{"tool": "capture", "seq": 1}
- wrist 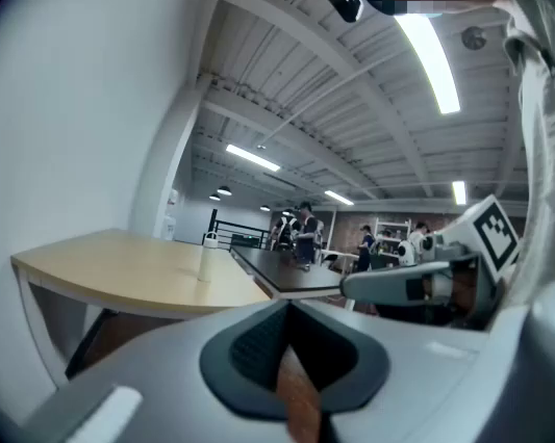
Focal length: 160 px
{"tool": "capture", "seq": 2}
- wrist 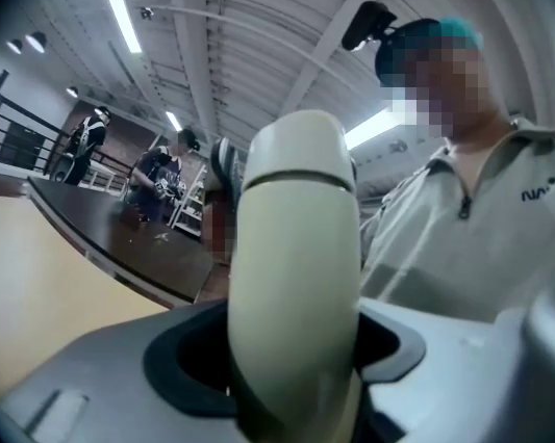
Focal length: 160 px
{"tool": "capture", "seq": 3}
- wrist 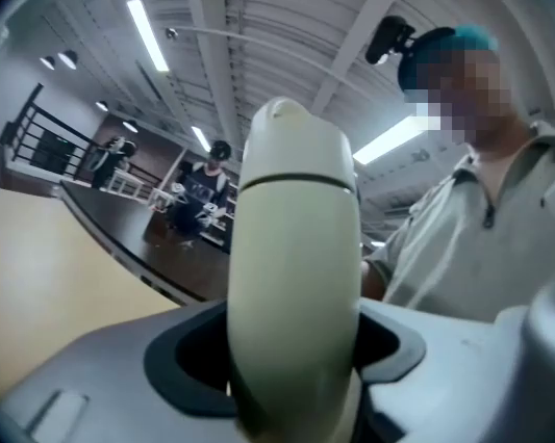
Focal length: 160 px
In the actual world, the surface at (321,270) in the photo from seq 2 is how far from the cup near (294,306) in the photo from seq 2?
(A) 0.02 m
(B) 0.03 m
(A)
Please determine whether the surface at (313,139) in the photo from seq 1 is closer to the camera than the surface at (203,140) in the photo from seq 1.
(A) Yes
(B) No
(A)
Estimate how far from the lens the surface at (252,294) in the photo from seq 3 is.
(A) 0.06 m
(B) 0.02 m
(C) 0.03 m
(A)
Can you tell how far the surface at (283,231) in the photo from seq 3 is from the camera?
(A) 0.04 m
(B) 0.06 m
(B)
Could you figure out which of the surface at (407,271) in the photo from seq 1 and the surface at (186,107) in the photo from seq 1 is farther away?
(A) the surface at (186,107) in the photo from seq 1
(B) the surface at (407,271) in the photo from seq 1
(A)
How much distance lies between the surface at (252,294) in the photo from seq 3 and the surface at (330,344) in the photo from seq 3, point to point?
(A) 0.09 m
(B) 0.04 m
(B)
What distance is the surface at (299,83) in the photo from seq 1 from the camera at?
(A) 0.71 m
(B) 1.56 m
(B)
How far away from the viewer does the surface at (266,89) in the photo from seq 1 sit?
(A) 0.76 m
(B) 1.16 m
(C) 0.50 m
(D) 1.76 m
(D)
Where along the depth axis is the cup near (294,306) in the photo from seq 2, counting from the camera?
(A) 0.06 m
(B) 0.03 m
(A)
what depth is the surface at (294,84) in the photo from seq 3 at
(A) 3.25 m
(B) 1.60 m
(B)
